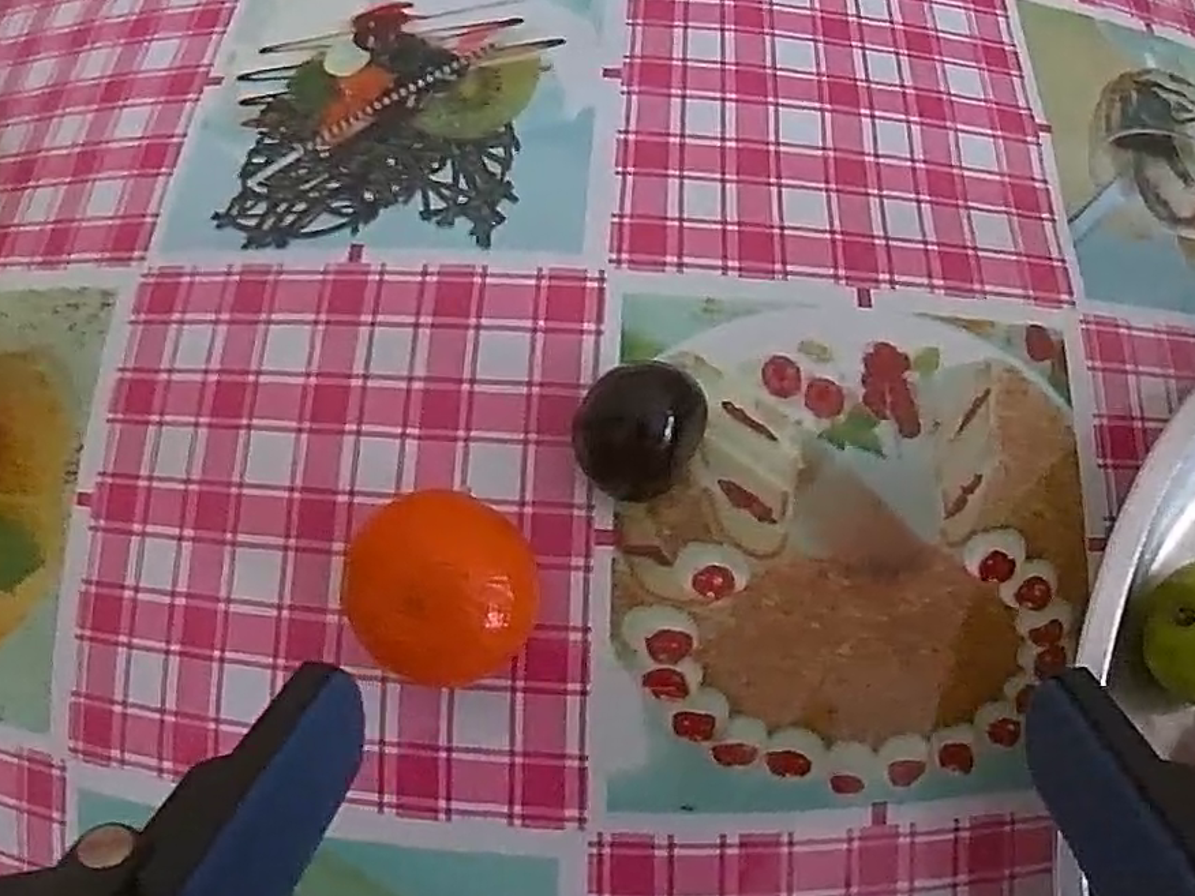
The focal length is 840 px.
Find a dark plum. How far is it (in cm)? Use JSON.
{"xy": [639, 430], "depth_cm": 15.8}
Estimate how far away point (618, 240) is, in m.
0.195
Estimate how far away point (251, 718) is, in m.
0.152
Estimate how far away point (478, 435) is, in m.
0.178
